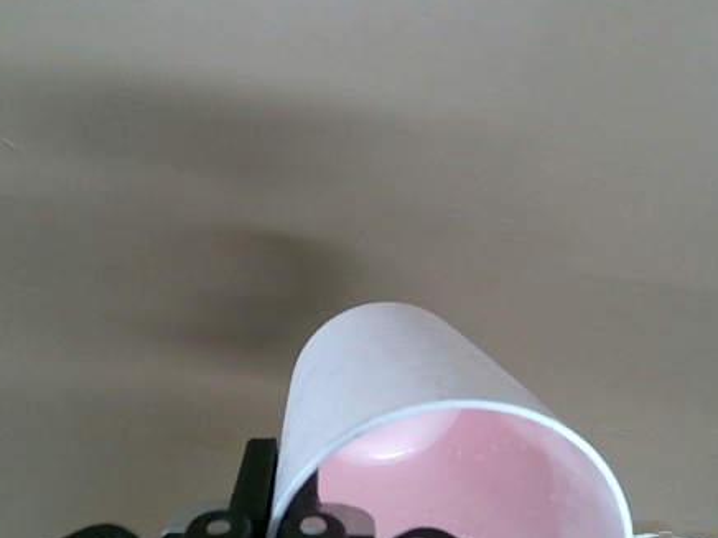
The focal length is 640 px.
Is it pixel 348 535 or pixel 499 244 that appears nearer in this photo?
pixel 348 535

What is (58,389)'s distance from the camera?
0.335 meters

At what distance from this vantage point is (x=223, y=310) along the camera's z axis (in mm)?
331

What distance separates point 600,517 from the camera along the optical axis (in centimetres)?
14.4

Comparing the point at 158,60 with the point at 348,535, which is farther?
the point at 158,60

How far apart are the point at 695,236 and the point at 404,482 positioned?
9.55 inches

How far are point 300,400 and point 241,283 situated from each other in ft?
0.572

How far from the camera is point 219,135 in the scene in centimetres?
29.6

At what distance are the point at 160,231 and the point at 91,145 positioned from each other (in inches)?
2.04

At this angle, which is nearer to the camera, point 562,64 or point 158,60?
point 158,60

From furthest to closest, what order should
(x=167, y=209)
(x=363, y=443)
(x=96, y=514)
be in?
(x=96, y=514) > (x=167, y=209) > (x=363, y=443)

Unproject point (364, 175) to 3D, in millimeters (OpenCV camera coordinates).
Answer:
(3, -47, 315)

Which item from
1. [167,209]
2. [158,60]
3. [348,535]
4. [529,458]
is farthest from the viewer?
[167,209]

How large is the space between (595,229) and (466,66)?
115mm

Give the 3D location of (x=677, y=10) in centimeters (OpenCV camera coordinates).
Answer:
(15.2, -12.4, 30.7)

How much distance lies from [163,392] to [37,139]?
148 millimetres

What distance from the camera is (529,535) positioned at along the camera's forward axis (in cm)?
16.6

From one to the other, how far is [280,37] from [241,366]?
0.172 meters

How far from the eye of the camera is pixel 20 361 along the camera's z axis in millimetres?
325

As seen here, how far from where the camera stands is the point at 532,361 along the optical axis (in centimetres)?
37.3

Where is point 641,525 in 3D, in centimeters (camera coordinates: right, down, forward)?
(18.5, 16.9, 43.7)

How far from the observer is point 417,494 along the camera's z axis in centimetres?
20.1

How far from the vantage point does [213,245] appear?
317 mm
